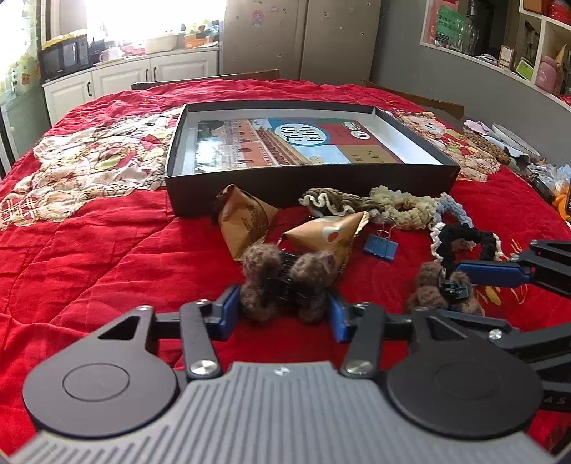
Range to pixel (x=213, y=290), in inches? Roughly 6.6 in.
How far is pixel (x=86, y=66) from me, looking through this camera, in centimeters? Its depth is about 119.6 cm.
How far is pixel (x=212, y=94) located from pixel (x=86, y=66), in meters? It comes to 1.626 m.
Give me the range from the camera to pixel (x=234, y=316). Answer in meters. Approximately 0.123 m.
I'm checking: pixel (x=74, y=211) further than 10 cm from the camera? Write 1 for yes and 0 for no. 1
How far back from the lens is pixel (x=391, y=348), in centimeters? I'd say 14.4 cm.
